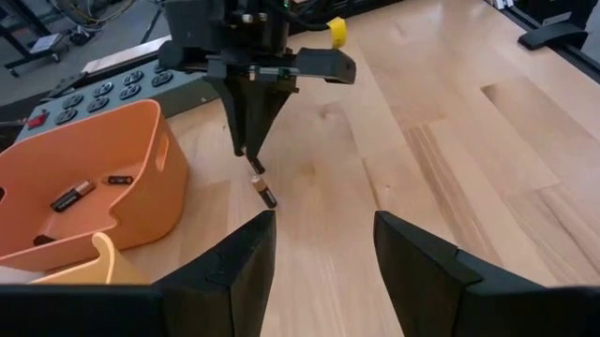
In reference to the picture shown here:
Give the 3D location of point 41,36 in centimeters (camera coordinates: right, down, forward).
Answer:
(-330.6, -172.1, 381.1)

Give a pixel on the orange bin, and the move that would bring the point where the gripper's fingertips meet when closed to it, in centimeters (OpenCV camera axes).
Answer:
(89, 187), offset (-27.2, 0.1, 26.0)

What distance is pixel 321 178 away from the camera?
0.295 meters

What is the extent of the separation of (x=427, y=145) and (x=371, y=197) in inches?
3.01

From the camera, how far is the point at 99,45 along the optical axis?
3.429 metres

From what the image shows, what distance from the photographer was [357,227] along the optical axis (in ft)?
0.828

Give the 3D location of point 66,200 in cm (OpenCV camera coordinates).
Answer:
(-28.3, 3.5, 35.9)

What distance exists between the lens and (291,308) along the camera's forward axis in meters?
0.224

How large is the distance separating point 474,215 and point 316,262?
0.128 metres

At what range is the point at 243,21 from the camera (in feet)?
0.694

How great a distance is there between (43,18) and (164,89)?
5158 millimetres

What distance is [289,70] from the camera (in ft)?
0.758

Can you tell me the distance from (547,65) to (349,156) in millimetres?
229

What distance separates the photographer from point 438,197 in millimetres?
250

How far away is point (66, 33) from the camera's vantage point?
3699mm

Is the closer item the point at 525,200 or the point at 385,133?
the point at 525,200

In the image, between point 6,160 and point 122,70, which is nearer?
point 6,160

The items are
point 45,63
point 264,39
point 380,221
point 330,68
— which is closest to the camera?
point 380,221
